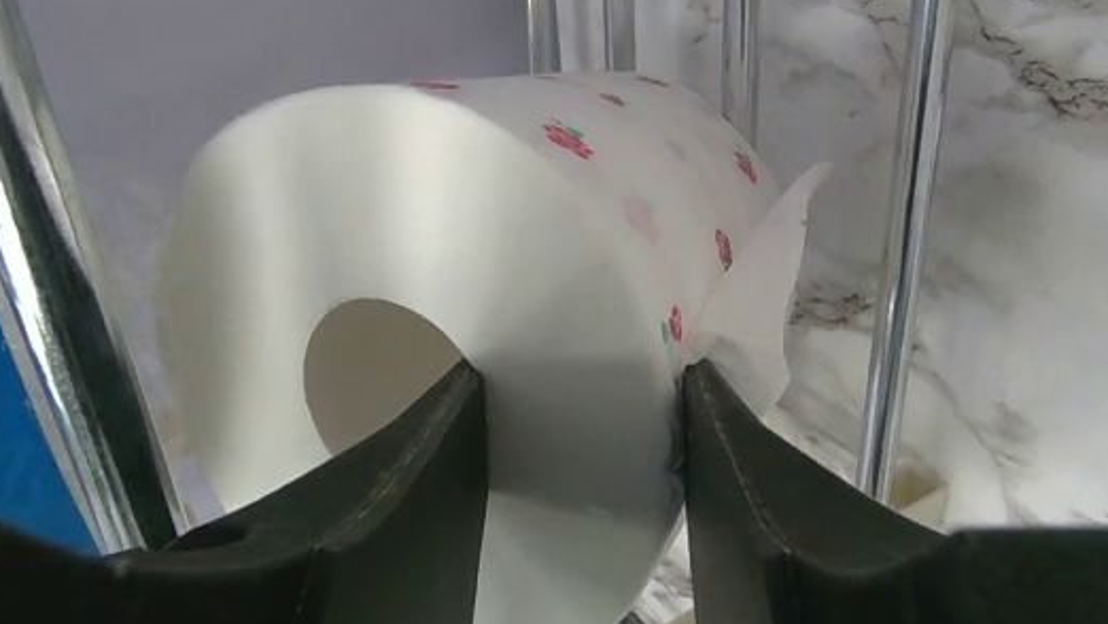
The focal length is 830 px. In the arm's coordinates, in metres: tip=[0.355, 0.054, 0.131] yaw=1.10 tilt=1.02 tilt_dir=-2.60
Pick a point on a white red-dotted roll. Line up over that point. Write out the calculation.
White red-dotted roll: pixel (465, 243)
Spot straight below the gripper: (583, 377)
Gap right in the picture ≈ -0.004 m
Gap up in the picture ≈ 0.029 m
Picture right, in the arm's axes = (cos(yaw), sin(yaw)) = (cos(1.10), sin(1.10)) = (0.454, 0.891)
Picture up, in the arm's axes = (-sin(yaw), cos(yaw)) = (-0.891, 0.454)
Move = gap right × picture right + gap up × picture up = -0.004 × (0.454, 0.891) + 0.029 × (-0.891, 0.454) = (-0.028, 0.010) m
New position = tip + move = (0.355, 0.054) + (-0.028, 0.010) = (0.327, 0.064) m
Length of the move = √((-0.028)² + 0.010²) = 0.030 m
Lined up before moving (within 0.02 m)? 0.030 ≥ 0.02, so no
